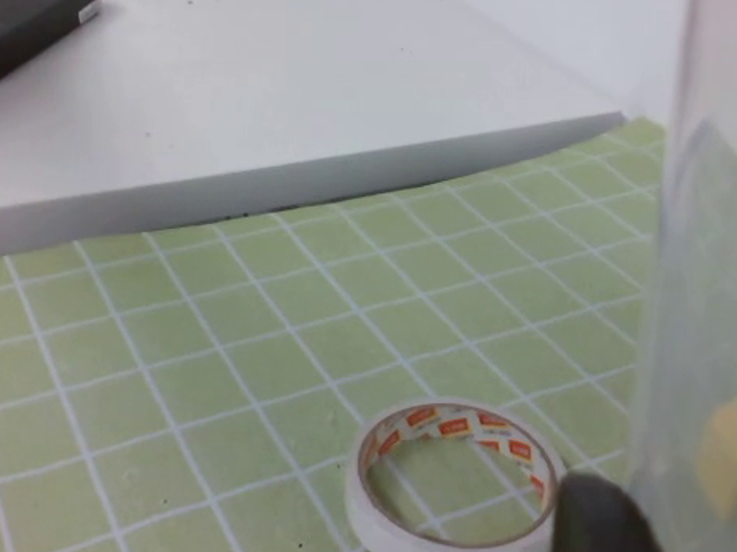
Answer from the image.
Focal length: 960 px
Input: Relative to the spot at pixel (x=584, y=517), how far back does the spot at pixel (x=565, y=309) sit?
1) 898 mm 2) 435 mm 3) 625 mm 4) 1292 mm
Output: 2
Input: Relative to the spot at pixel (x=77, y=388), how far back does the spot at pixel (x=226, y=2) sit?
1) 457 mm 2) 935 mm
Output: 1
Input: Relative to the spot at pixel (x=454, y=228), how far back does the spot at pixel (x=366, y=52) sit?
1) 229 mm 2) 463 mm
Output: 1
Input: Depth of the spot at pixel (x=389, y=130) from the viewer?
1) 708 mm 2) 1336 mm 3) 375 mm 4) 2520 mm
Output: 1
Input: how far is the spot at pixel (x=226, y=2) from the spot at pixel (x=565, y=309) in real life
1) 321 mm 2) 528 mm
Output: 2
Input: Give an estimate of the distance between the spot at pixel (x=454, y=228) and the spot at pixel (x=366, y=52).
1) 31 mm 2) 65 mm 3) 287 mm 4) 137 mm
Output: 3
